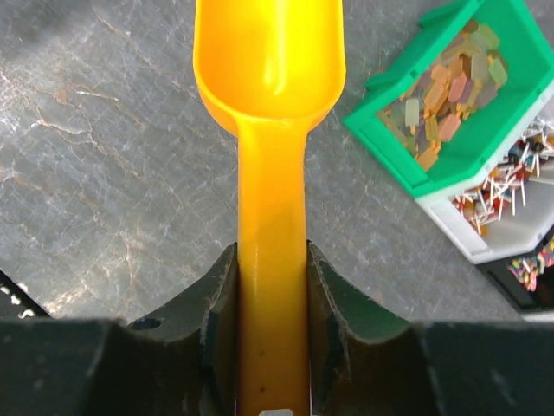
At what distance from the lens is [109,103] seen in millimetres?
324

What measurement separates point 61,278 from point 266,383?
0.305 metres

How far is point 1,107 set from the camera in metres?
0.302

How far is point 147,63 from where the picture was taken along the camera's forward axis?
0.327m

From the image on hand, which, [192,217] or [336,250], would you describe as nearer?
[192,217]

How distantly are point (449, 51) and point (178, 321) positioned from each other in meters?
0.410

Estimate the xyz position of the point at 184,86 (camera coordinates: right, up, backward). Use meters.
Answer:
(-0.083, 0.110, -0.339)

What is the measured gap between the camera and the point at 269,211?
0.123 metres

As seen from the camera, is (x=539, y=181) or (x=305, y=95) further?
(x=539, y=181)

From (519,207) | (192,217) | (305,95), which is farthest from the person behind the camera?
(519,207)

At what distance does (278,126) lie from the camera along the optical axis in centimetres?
13.0

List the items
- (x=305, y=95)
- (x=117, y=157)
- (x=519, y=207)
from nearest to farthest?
1. (x=305, y=95)
2. (x=117, y=157)
3. (x=519, y=207)

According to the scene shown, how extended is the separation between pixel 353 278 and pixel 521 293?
8.60 inches

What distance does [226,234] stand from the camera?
376 millimetres

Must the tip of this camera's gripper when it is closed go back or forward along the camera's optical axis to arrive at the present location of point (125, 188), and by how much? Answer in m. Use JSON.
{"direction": "forward", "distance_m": 0.191}

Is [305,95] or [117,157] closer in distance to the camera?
[305,95]

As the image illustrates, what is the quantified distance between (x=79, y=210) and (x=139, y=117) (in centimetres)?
9.9

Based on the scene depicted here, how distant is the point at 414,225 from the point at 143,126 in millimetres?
315

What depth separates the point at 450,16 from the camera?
1.116 ft

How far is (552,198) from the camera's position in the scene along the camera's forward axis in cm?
40.5

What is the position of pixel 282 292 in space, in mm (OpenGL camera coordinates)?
(2, -26, -113)

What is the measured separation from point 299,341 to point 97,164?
0.942 ft

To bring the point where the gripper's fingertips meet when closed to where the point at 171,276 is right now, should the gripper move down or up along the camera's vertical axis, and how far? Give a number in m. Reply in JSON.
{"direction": "down", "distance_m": 0.050}

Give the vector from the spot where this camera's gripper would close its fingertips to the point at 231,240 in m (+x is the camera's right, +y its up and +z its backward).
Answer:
(-0.045, -0.016, -0.230)

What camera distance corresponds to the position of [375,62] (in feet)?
1.270

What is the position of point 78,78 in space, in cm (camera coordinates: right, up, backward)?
(-16.7, 10.9, -31.4)

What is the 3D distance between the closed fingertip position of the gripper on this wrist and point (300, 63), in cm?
8.3
